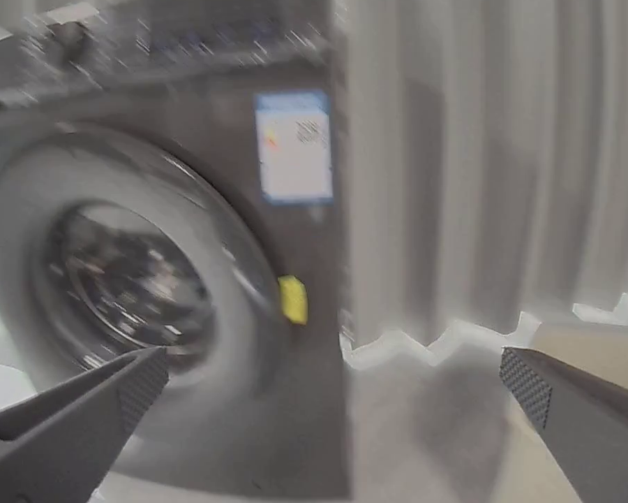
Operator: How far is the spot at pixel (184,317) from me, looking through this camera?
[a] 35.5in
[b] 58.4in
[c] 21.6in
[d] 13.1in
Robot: c
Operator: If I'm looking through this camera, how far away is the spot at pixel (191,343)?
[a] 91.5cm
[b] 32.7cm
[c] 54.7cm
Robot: c
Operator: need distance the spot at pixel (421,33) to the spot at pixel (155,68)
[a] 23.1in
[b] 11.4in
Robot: a
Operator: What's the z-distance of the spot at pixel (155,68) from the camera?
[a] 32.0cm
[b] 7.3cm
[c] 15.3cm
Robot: a
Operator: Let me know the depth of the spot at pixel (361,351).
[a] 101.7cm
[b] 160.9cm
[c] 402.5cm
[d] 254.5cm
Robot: a
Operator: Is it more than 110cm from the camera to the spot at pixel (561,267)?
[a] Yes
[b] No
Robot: b
